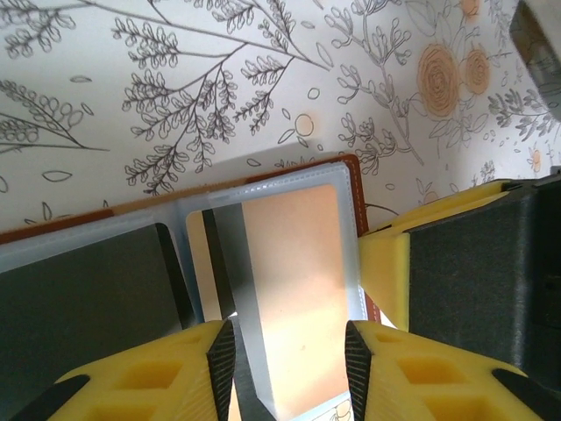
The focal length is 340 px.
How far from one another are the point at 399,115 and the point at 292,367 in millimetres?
126

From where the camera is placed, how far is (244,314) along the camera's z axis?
12.0cm

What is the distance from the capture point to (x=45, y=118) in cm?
9.0

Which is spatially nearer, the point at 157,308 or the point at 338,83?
the point at 157,308

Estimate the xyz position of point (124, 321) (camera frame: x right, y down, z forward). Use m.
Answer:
(-0.045, 0.032, 0.097)

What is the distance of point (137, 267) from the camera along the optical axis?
9.9 cm

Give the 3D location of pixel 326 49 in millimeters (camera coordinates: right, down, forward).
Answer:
(18, -67, 141)

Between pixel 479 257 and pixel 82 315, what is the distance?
0.114 metres

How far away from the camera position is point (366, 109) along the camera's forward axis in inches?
6.14

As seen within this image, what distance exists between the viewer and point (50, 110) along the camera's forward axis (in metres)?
0.091

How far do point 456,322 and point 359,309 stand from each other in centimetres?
4.8

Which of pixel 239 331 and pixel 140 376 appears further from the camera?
pixel 239 331

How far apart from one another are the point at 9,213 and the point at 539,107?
326 mm

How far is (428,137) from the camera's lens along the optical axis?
7.22 inches

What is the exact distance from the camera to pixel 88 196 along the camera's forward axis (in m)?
0.097

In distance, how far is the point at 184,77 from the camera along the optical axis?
110 millimetres

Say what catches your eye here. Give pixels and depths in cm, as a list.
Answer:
- dark grey card (88, 299): 9.2 cm
- pale orange card (298, 264): 13.1 cm

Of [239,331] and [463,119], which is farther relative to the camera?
[463,119]
